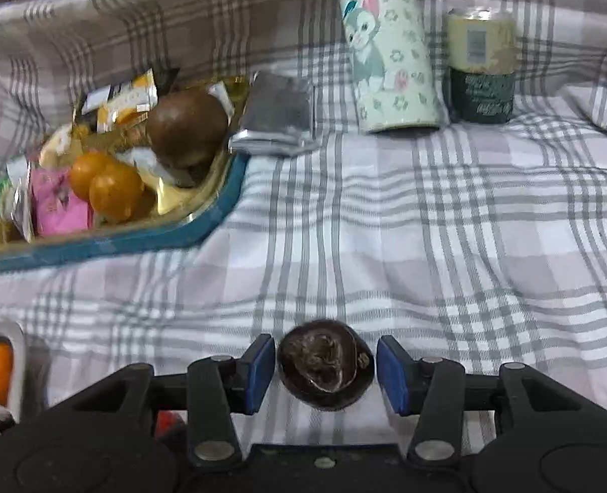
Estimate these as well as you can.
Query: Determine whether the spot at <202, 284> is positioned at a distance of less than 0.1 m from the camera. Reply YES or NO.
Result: NO.
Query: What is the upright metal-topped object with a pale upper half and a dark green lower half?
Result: A drink can
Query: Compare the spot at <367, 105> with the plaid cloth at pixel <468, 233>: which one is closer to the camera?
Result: plaid cloth at pixel <468, 233>
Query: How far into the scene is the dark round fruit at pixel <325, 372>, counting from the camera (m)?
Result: 0.132
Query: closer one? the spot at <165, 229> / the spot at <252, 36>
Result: spot at <165, 229>
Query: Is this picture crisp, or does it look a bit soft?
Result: It looks a bit soft and grainy, with fine details somewhat blurred.
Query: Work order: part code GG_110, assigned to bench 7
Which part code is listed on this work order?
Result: The part code listed is GG_110.
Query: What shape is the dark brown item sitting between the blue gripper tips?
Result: Round
